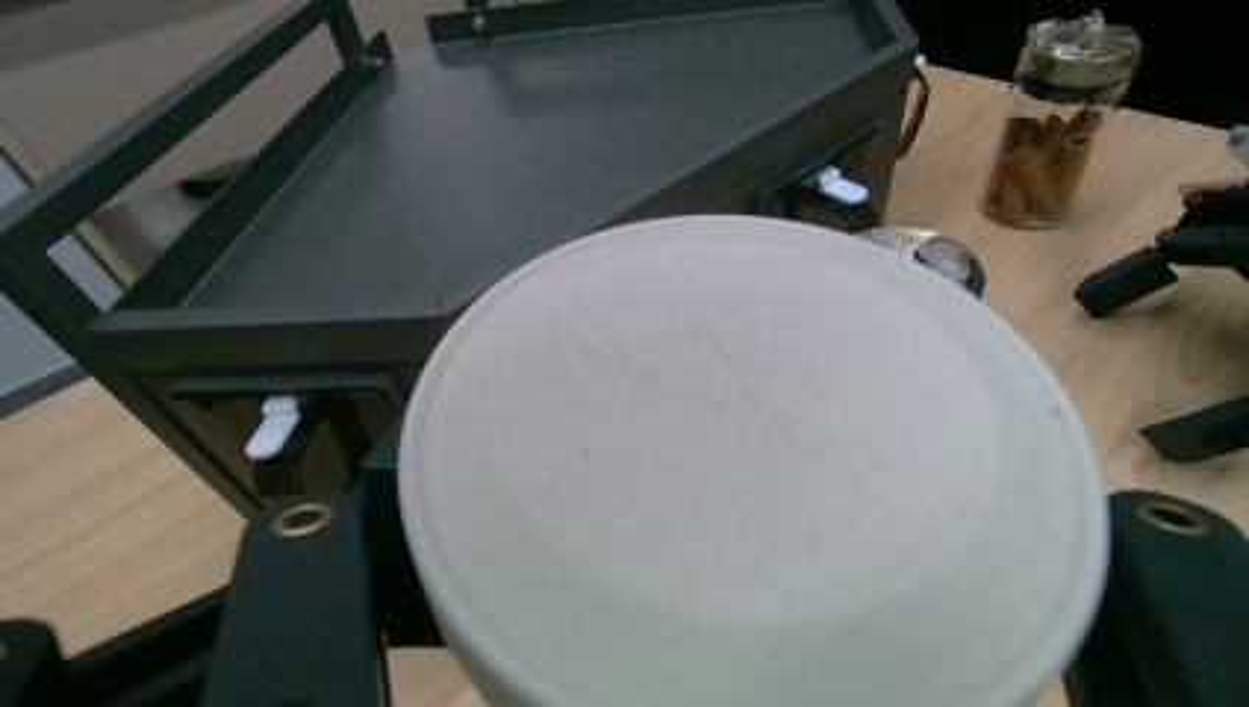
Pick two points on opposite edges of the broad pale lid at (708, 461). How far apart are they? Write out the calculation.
Real span ≈ 7.6 cm
Edge pixels: (399, 461), (1097, 461)
Span in pixels = 1097 − 399 = 698 px
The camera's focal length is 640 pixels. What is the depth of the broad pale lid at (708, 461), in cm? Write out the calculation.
Distance = focal length × real span ÷ span in pixels = 640 × 7.6 ÷ 698 = 7.0 cm
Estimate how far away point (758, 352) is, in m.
0.081
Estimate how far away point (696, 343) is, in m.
0.083
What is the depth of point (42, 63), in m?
1.031
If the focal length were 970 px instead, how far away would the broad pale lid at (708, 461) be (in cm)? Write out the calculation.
Distance = focal length × real span ÷ span in pixels = 970 × 7.6 ÷ 698 = 10.6 cm
